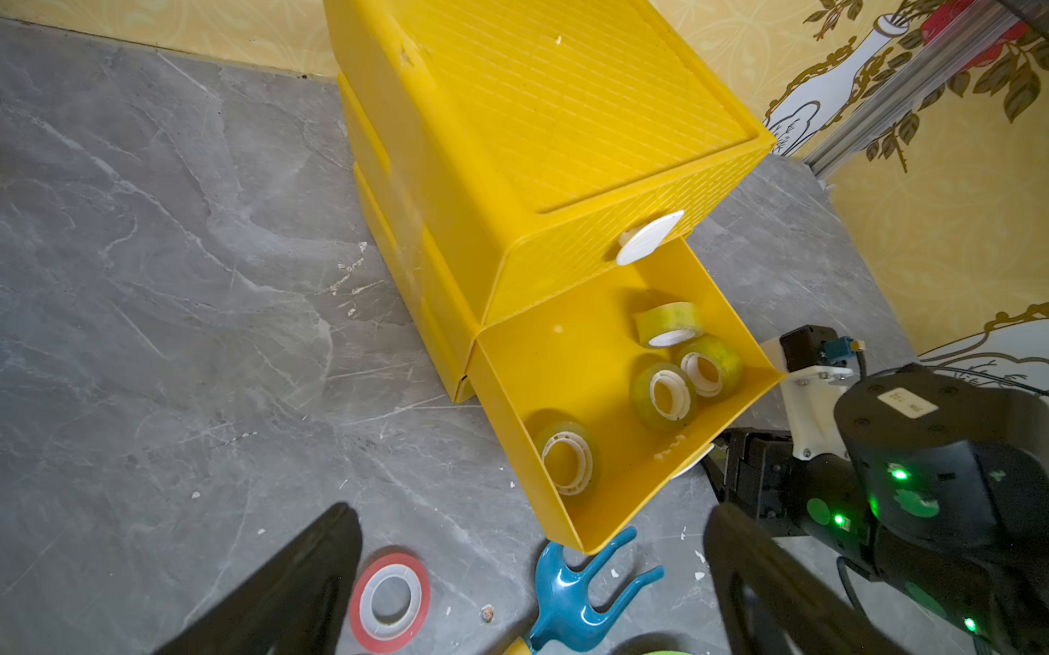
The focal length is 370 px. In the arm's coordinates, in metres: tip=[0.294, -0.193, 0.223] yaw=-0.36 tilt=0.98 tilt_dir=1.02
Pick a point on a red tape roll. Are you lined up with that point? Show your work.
Red tape roll: pixel (384, 569)
Spot straight below the gripper: (450, 524)
Offset right in the image ≈ -0.043 m
Offset up in the image ≈ -0.027 m
Image right, in the arm's axes = (cos(yaw), sin(yaw)) = (cos(-0.36), sin(-0.36)) = (0.936, -0.352)
Image up, in the arm's axes = (-sin(yaw), cos(yaw)) = (0.352, 0.936)
Move = offset right × image right + offset up × image up = -0.043 × (0.936, -0.352) + (-0.027) × (0.352, 0.936) = (-0.050, -0.010) m
Target = tip + move = (0.294, -0.193) + (-0.050, -0.010) = (0.244, -0.203) m
Distance to move = √((-0.050)² + (-0.010)²) = 0.051 m
Lined up (within 0.02 m)? 0.051 ≥ 0.02, so no
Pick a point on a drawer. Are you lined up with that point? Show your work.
Drawer: pixel (555, 364)
Spot straight below the gripper: (450, 524)
Offset right in the image ≈ 0.063 m
Offset up in the image ≈ 0.100 m
Image right, in the arm's axes = (cos(yaw), sin(yaw)) = (cos(-0.36), sin(-0.36)) = (0.936, -0.352)
Image up, in the arm's axes = (-sin(yaw), cos(yaw)) = (0.352, 0.936)
Move = offset right × image right + offset up × image up = 0.063 × (0.936, -0.352) + 0.100 × (0.352, 0.936) = (0.094, 0.071) m
Target = tip + move = (0.294, -0.193) + (0.094, 0.071) = (0.388, -0.122) m
Distance to move = √(0.094² + 0.071²) = 0.118 m
Lined up (within 0.02 m)? 0.118 ≥ 0.02, so no
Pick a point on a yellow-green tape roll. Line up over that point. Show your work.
Yellow-green tape roll: pixel (668, 323)
Spot straight below the gripper: (450, 524)
Offset right in the image ≈ 0.143 m
Offset up in the image ≈ 0.126 m
Image right, in the arm's axes = (cos(yaw), sin(yaw)) = (cos(-0.36), sin(-0.36)) = (0.936, -0.352)
Image up, in the arm's axes = (-sin(yaw), cos(yaw)) = (0.352, 0.936)
Move = offset right × image right + offset up × image up = 0.143 × (0.936, -0.352) + 0.126 × (0.352, 0.936) = (0.178, 0.068) m
Target = tip + move = (0.294, -0.193) + (0.178, 0.068) = (0.472, -0.125) m
Distance to move = √(0.178² + 0.068²) = 0.191 m
Lined up before the move (within 0.02 m)? 0.191 ≥ 0.02, so no
